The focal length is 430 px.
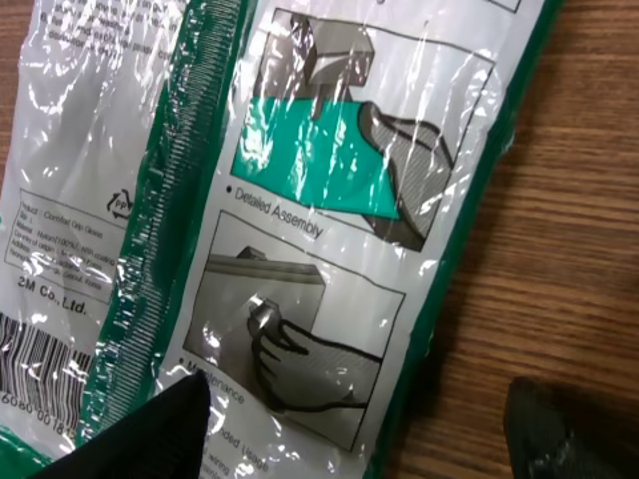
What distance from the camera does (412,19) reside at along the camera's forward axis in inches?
3.31

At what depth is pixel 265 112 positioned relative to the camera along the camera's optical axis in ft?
0.33

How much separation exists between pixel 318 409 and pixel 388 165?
0.06 meters

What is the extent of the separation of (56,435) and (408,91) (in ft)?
0.45

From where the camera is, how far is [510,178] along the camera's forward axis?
0.299 ft

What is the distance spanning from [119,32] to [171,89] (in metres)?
0.02

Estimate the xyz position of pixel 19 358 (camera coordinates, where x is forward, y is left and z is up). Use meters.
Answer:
(0.136, 0.089, -0.036)

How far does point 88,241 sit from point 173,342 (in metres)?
0.04

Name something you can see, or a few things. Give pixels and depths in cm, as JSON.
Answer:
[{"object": "green package", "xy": [321, 148], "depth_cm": 9.3}]

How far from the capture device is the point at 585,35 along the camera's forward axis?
0.08 m

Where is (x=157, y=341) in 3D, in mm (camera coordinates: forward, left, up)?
(117, 42, -27)

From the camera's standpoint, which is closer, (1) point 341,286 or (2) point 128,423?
(2) point 128,423

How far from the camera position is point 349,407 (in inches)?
3.77

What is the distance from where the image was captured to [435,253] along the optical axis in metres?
0.09

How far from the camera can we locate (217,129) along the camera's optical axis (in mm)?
105

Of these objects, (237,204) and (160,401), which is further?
(237,204)

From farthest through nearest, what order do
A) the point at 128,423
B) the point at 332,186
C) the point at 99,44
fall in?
1. the point at 99,44
2. the point at 332,186
3. the point at 128,423

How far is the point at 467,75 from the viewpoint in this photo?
80 millimetres
